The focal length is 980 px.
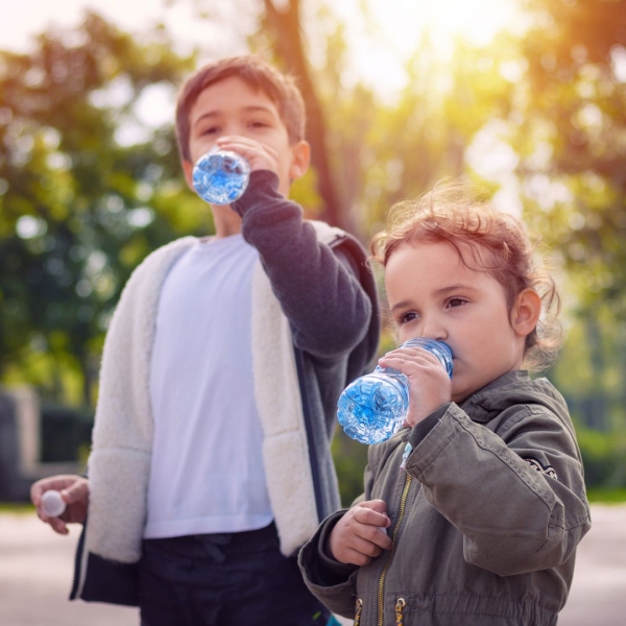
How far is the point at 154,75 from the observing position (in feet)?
70.4

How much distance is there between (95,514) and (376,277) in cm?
103

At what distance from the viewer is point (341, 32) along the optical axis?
14.0 meters

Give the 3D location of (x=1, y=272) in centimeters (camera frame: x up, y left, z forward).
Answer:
(106, 820, 2573)

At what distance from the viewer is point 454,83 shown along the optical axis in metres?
15.3

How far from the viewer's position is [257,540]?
8.14 feet

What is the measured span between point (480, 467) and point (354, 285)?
0.97 metres

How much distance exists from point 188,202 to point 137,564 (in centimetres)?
2104

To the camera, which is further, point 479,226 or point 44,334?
point 44,334

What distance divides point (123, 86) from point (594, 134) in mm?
11961

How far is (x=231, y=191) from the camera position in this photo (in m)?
2.47

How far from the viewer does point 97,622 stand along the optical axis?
564 cm

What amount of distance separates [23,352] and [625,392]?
5004 cm

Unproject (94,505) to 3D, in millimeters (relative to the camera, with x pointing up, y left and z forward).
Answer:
(-527, 599, 2678)

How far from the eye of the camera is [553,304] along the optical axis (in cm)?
230

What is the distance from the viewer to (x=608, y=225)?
51.1 ft

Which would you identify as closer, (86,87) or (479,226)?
(479,226)

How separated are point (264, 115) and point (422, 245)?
954 mm

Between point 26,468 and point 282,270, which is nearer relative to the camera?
point 282,270

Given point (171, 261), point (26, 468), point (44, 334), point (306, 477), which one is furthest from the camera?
point (44, 334)

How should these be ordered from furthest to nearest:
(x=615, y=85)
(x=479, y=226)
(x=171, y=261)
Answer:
(x=615, y=85) > (x=171, y=261) > (x=479, y=226)

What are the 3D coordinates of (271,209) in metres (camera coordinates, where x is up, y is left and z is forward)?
(0.26, 0.10, 2.41)

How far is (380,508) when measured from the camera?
2018mm
